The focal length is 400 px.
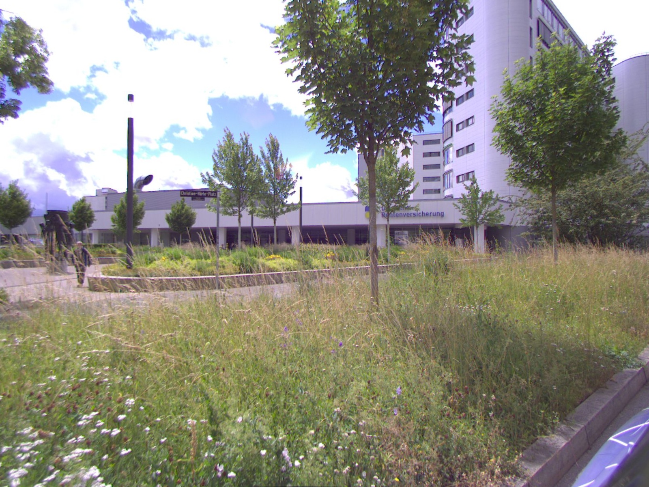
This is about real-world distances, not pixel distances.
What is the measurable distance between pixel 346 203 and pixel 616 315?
38.6m

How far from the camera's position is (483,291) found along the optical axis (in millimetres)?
7340

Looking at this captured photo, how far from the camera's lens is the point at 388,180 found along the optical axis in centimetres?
2120

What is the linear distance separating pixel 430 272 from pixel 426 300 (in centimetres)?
208

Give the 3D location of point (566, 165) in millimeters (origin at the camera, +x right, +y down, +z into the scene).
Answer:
(6894, -2139, 11960)

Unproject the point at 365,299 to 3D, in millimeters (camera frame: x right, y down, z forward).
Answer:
(675, 890, 6772)

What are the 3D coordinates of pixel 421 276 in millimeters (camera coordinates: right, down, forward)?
(1885, 622, 8019)

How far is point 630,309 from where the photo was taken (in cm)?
695

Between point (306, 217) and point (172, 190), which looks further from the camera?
point (172, 190)

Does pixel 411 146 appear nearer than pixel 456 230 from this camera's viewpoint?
Yes

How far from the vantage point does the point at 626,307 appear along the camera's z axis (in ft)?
23.0

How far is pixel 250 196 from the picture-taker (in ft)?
72.3

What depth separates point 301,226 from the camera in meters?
47.1

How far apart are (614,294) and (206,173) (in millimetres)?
17057

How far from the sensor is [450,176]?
55.2 metres

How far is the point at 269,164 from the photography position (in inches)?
875

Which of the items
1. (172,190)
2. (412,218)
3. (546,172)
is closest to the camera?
(546,172)

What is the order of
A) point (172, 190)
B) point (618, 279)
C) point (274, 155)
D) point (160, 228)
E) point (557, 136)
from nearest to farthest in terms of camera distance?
point (618, 279) → point (557, 136) → point (274, 155) → point (160, 228) → point (172, 190)

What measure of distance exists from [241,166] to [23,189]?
2165 cm

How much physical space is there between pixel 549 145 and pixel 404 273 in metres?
6.98

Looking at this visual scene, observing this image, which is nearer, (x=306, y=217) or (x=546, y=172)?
(x=546, y=172)

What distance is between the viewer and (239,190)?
66.8ft

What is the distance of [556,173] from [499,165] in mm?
36607
